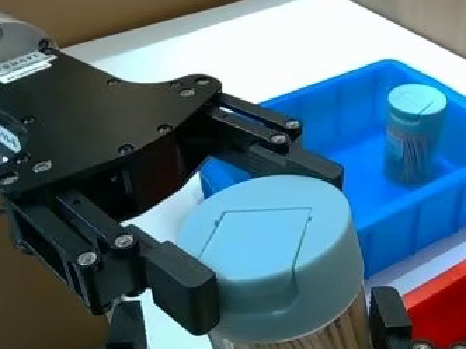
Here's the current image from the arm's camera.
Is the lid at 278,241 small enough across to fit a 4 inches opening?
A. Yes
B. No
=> A
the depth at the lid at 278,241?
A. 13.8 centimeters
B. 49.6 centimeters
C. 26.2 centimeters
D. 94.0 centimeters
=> A
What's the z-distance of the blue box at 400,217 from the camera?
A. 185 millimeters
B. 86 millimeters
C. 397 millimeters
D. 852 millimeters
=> C
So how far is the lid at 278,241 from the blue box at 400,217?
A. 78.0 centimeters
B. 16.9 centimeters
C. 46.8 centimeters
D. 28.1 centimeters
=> D
